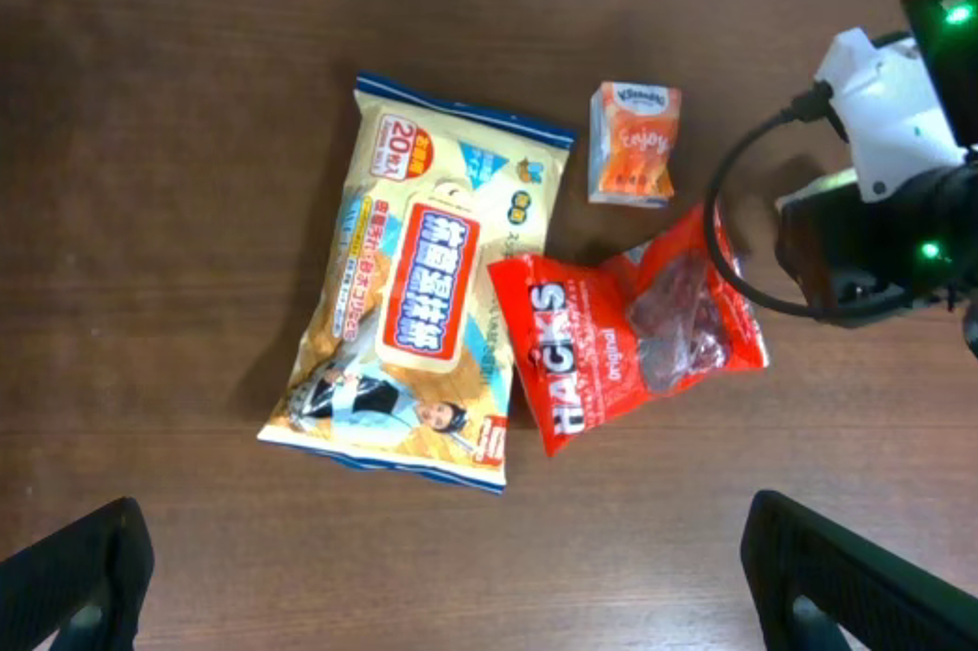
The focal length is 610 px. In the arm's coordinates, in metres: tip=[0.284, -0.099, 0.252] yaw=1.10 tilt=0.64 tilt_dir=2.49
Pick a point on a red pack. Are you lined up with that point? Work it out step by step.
Red pack: pixel (626, 327)
Where the gripper would land if lowered straight down: (391, 456)
Gap right in the picture ≈ 0.131 m
Gap up in the picture ≈ 0.072 m
Picture right, in the arm's axes = (cos(yaw), sin(yaw)) = (cos(1.10), sin(1.10)) = (0.454, 0.891)
Picture up, in the arm's axes = (-sin(yaw), cos(yaw)) = (-0.891, 0.454)
Move = gap right * picture right + gap up * picture up = 0.131 * (0.454, 0.891) + 0.072 * (-0.891, 0.454) = (-0.005, 0.149) m
New position = tip + move = (0.284, -0.099) + (-0.005, 0.149) = (0.279, 0.050) m
Distance to move = sqrt((-0.005)^2 + 0.149^2) = 0.149 m
Lined up (within 0.02 m)? 0.149 >= 0.02, so no
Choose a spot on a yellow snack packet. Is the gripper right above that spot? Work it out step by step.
Yellow snack packet: pixel (394, 405)
Where the gripper would land if lowered straight down: (391, 456)
Gap right in the picture ≈ 0.001 m
Gap up in the picture ≈ 0.026 m
Picture right, in the arm's axes = (cos(yaw), sin(yaw)) = (cos(1.10), sin(1.10)) = (0.454, 0.891)
Picture up, in the arm's axes = (-sin(yaw), cos(yaw)) = (-0.891, 0.454)
Move = gap right * picture right + gap up * picture up = 0.001 * (0.454, 0.891) + 0.026 * (-0.891, 0.454) = (-0.023, 0.013) m
New position = tip + move = (0.284, -0.099) + (-0.023, 0.013) = (0.261, -0.086) m
Distance to move = sqrt((-0.023)^2 + 0.013^2) = 0.026 m
Lined up (within 0.02 m)? 0.026 >= 0.02, so no
